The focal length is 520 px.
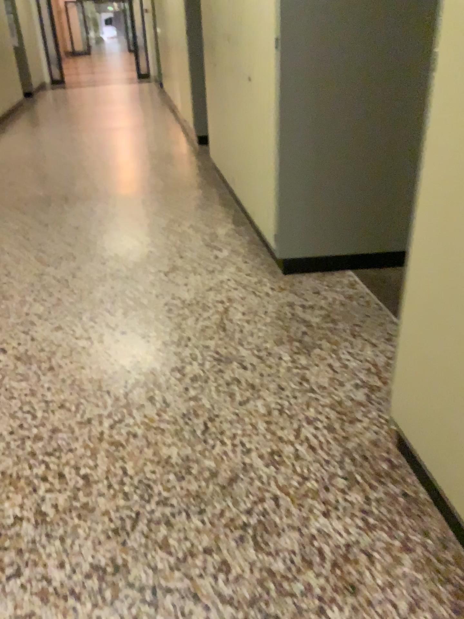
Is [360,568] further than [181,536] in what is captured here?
No

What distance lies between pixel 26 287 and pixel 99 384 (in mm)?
1110

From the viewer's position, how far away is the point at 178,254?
3232 millimetres

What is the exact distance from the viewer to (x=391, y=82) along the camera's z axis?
2.42 metres

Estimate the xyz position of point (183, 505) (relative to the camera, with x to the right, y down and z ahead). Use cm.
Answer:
(-14, 61, 155)

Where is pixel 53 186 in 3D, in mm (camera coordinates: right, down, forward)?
(-1617, -1060, 4723)

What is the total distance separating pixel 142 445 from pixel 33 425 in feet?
1.45

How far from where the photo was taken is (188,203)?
13.5 ft

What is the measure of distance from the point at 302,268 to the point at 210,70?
2.23 m

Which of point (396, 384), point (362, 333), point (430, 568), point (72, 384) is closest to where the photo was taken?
point (430, 568)

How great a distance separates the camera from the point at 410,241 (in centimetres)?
136

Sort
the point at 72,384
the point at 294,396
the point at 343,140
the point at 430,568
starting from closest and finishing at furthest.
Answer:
the point at 430,568 < the point at 294,396 < the point at 72,384 < the point at 343,140

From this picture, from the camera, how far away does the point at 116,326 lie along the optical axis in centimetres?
250

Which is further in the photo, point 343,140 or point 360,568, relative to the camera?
point 343,140

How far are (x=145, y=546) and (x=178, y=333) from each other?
111 cm

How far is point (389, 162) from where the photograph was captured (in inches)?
102

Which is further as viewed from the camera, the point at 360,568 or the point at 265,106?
the point at 265,106

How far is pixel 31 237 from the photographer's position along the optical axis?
366 cm

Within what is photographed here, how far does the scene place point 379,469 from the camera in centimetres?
163

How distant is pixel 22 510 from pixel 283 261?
1784 mm

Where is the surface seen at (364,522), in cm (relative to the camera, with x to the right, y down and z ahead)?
(38, 62, 146)

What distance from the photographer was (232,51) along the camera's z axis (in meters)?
3.32

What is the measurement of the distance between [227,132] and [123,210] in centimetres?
100
